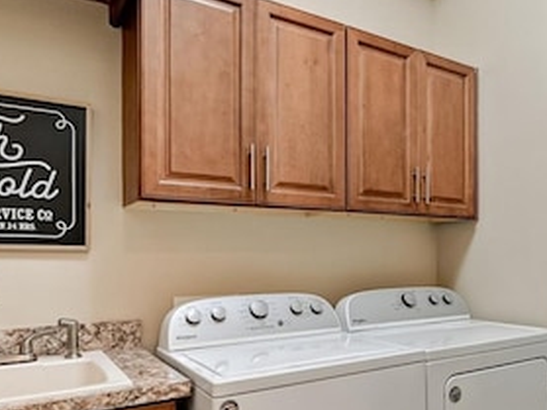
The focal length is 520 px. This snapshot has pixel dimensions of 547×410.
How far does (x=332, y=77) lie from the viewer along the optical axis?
2.13 metres

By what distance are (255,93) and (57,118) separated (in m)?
0.68

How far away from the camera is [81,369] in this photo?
177cm

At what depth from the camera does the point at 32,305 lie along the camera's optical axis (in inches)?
76.1

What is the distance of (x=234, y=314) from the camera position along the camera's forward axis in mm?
1982

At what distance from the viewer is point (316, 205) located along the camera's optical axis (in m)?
2.05

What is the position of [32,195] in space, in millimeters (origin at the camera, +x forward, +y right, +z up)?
(1975, -782, 19)

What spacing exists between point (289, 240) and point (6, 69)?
1166 millimetres

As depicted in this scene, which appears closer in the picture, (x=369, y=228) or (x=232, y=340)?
(x=232, y=340)

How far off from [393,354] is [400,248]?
111 cm

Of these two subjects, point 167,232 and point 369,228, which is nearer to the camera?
point 167,232

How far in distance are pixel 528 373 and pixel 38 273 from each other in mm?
1791

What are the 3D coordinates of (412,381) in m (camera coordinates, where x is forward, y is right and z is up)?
(1.56, 0.44, -0.56)

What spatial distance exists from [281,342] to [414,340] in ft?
1.62

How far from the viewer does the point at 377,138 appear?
7.23 feet

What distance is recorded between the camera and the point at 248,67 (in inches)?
77.5

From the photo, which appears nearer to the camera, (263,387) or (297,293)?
(263,387)

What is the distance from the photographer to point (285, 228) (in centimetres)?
235

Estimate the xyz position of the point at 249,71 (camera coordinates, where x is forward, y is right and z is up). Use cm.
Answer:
(197, -6, 47)

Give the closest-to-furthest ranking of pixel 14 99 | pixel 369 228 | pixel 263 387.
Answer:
pixel 263 387 → pixel 14 99 → pixel 369 228

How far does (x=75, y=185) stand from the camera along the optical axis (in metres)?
2.03

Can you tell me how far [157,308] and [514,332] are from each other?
4.62 feet

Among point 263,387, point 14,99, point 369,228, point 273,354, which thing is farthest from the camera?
point 369,228
